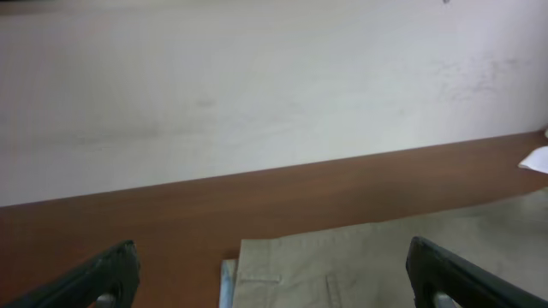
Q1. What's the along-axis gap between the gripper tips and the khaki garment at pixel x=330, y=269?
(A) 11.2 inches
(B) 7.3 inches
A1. (B)

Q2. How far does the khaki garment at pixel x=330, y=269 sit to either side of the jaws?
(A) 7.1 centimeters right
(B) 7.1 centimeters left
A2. (A)

